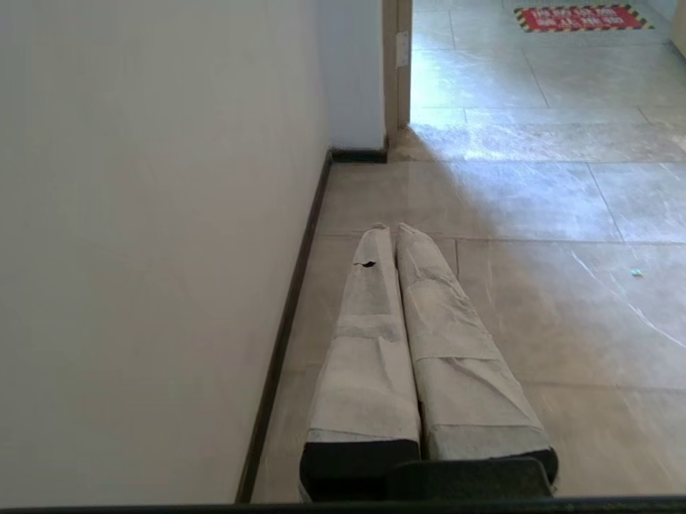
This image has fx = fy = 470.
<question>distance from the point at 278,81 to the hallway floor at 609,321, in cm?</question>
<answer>Best guess: 82.2 centimetres.</answer>
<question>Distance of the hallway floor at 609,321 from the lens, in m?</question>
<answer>The hallway floor at 609,321 sits about 0.949 metres away.</answer>
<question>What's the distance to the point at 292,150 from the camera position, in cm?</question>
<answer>About 103.2 centimetres from the camera.</answer>
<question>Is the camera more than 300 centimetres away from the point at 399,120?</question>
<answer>no</answer>
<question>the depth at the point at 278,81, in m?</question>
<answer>It's roughly 0.904 metres from the lens.</answer>
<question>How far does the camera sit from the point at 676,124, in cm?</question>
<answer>It's about 151.5 centimetres away.</answer>
